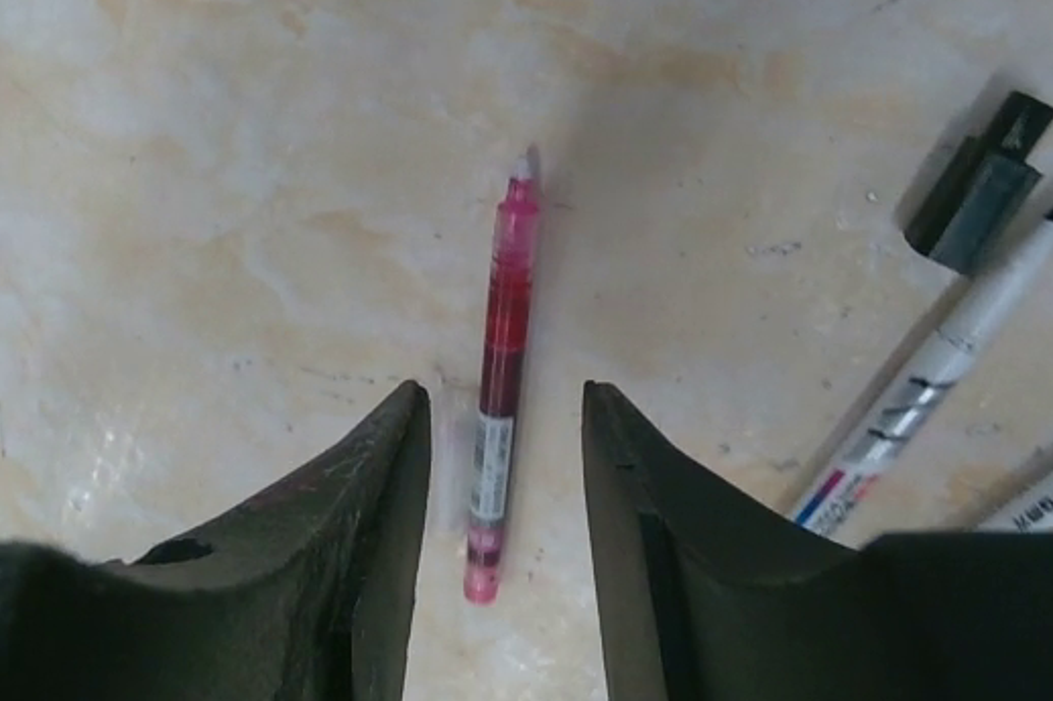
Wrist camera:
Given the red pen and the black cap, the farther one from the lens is the red pen.
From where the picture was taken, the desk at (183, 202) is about 19.4 cm away.
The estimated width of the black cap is 1.6 cm.
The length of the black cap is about 3.3 cm.
